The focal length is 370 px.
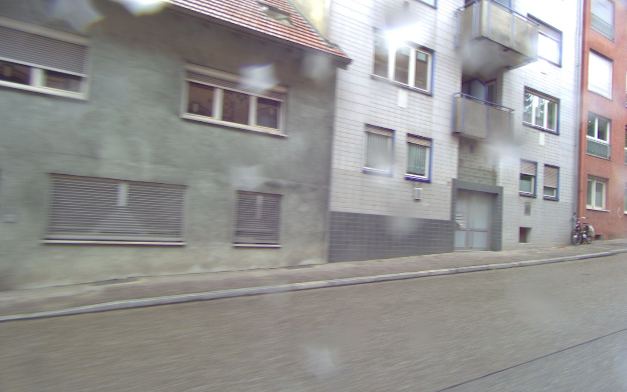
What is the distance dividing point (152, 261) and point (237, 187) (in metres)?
2.37

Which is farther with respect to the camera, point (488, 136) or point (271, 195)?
point (488, 136)

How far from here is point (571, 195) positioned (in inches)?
610

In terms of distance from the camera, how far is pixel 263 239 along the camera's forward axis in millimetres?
8896

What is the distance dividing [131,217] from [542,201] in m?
14.7

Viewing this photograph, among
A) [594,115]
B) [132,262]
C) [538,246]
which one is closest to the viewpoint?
[132,262]

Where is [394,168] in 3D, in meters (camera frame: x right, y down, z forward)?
(2.43, -0.80, 10.95)

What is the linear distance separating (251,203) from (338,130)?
3059 millimetres

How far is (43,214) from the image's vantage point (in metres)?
6.94

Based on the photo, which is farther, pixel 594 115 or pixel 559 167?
pixel 594 115

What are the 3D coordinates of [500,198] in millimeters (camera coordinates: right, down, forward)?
(6866, 72, 13345)

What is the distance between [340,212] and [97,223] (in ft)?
18.6

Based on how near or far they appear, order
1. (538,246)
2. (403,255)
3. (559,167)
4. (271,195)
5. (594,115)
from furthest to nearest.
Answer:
(594,115) → (559,167) → (538,246) → (403,255) → (271,195)

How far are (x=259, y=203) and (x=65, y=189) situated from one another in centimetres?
391

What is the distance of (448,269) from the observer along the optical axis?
9.42 m

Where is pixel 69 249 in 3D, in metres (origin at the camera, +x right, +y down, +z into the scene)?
(-4.61, 0.97, 7.03)

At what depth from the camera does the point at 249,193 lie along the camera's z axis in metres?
8.78

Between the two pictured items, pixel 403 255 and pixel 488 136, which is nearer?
pixel 403 255

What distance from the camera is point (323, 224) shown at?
379 inches

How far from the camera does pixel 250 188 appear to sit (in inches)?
345

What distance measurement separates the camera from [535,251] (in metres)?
12.4

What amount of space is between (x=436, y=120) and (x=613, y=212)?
1210 centimetres

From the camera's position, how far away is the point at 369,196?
10.4 m
